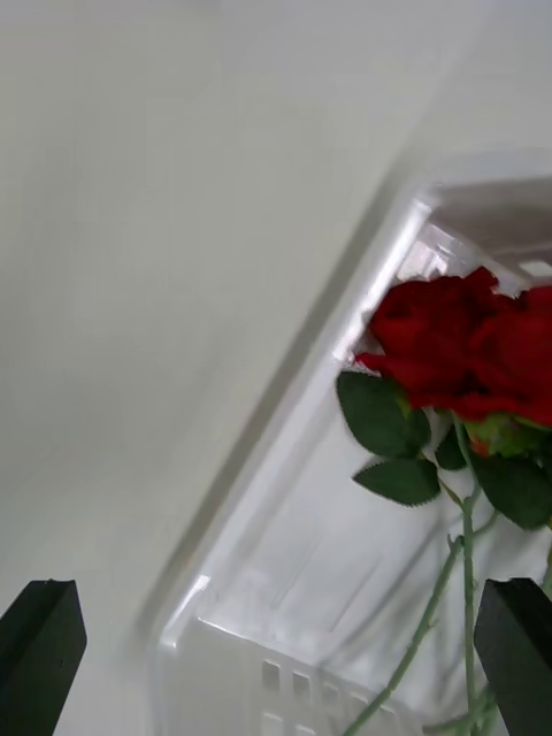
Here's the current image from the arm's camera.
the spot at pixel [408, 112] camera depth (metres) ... 0.26
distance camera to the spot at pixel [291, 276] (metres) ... 0.28
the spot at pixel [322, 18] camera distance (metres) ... 0.25
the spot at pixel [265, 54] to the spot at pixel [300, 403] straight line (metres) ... 0.20
